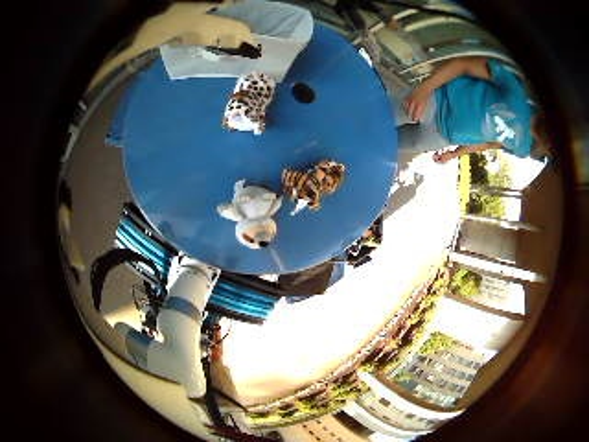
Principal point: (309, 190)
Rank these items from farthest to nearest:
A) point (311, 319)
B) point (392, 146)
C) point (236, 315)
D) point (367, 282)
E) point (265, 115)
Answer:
point (367, 282) → point (311, 319) → point (392, 146) → point (236, 315) → point (265, 115)

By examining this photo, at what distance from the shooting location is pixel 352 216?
19.03 inches

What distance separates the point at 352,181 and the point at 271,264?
368mm

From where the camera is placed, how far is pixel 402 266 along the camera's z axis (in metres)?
2.94

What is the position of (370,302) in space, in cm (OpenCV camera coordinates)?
(142.5, 216.7, 252.2)

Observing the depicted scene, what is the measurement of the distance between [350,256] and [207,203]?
4.009 ft

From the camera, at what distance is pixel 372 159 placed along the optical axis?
0.50 m

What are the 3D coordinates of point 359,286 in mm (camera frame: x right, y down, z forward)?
(970, 1481, 2237)

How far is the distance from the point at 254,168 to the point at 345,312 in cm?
291.9

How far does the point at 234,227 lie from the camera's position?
1.016ft

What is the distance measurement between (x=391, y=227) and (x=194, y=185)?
113.74 inches

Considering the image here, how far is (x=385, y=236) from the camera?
7.763 ft

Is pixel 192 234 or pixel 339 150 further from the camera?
pixel 339 150

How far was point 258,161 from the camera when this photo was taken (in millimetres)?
319

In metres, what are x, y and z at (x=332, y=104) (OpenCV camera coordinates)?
(0.084, -0.334, 0.391)

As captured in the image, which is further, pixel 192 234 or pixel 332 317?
pixel 332 317

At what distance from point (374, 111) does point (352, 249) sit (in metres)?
1.08

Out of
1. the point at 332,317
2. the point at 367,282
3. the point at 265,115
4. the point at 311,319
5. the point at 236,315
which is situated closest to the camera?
the point at 265,115

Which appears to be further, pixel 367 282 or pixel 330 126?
pixel 367 282

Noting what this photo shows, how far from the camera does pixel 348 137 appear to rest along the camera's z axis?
436mm

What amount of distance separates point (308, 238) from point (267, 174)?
0.708ft

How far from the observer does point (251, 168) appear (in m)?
0.31

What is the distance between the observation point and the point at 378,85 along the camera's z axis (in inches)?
19.33
